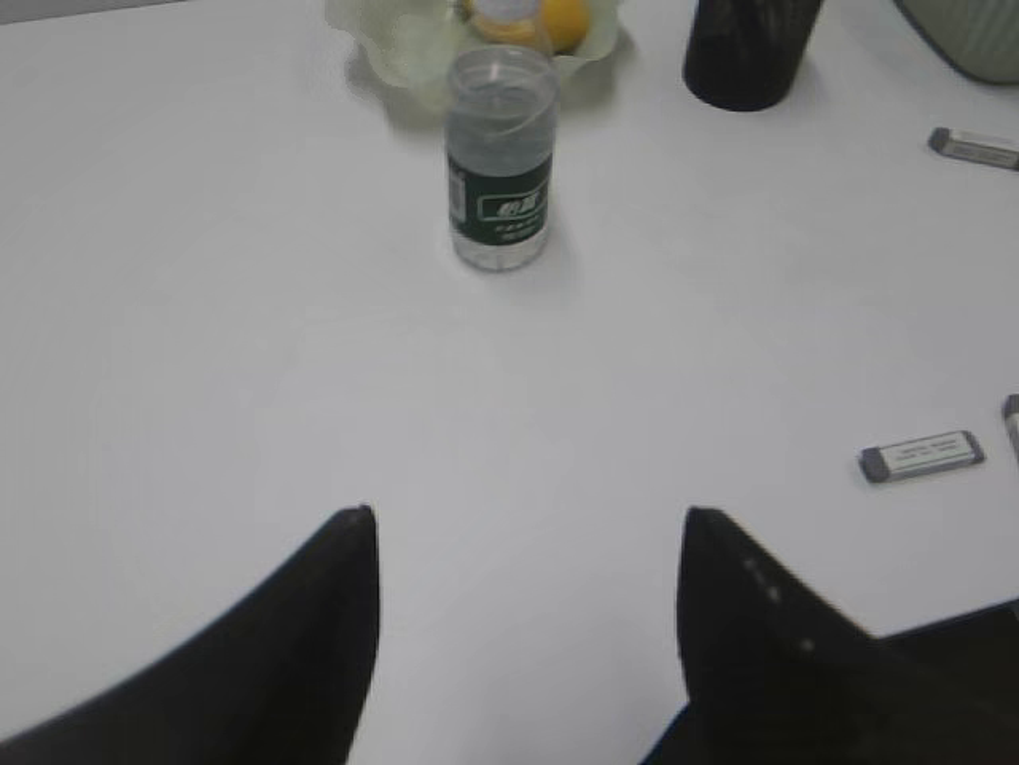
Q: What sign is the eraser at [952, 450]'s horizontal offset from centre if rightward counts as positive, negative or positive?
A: positive
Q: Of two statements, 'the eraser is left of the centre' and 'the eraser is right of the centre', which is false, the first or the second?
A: the first
